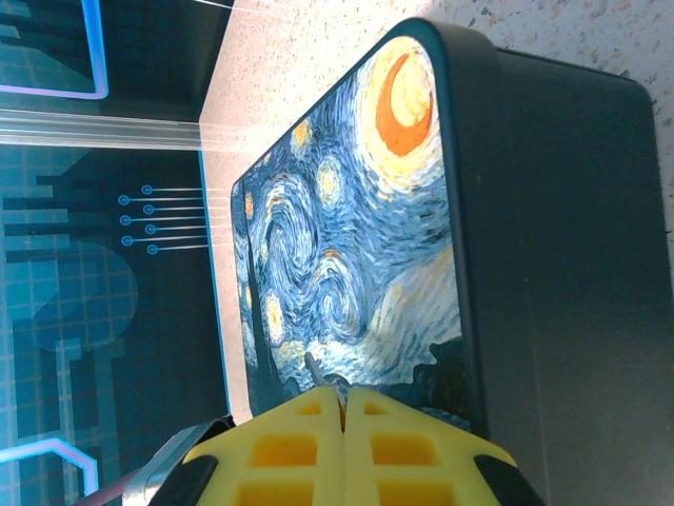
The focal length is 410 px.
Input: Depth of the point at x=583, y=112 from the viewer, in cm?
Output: 9.6 cm
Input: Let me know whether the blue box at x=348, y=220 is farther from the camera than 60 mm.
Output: yes
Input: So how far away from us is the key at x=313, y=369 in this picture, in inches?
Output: 5.6 in
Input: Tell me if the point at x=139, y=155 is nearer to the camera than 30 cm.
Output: no
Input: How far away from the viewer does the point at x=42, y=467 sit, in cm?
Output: 60.6 cm
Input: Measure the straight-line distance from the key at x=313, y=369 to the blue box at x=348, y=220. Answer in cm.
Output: 5.8 cm
